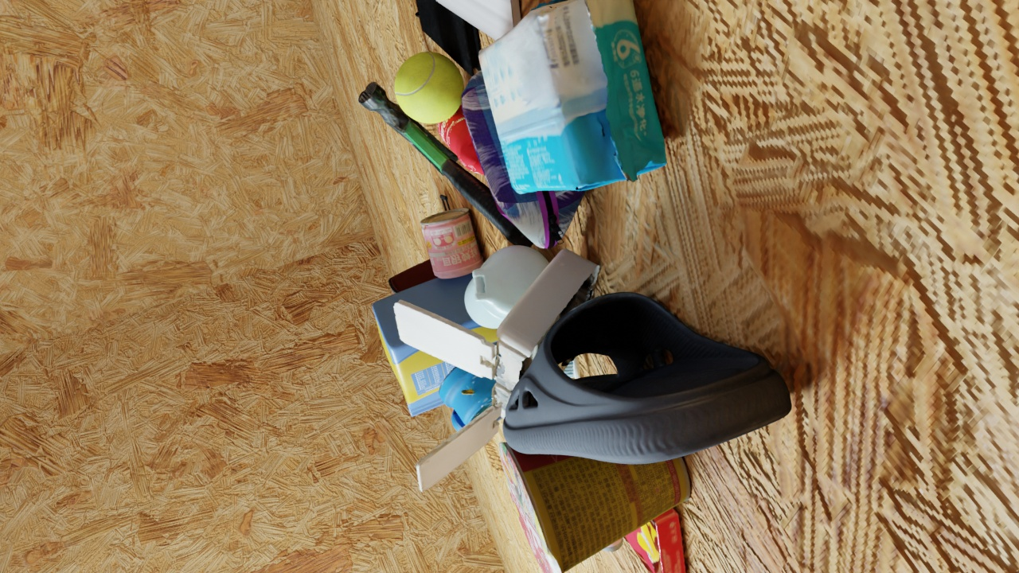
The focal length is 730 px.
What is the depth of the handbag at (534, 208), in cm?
55.9
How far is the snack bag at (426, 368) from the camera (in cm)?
100.2
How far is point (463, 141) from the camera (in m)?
0.696
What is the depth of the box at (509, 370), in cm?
55.8
